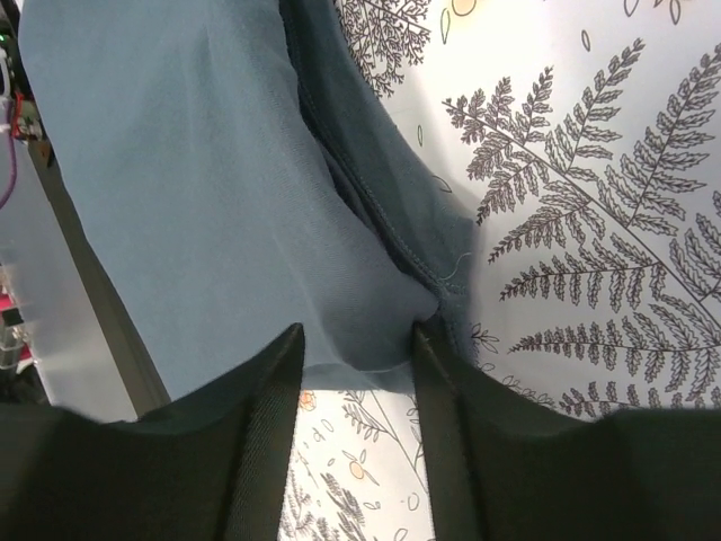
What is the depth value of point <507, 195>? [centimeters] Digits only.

13.5

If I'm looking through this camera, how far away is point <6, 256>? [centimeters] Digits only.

69.3

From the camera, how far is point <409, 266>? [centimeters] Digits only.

15.1

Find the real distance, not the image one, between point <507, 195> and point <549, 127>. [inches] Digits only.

0.9

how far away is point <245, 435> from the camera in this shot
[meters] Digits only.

0.072

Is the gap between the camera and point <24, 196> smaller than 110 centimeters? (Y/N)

Y

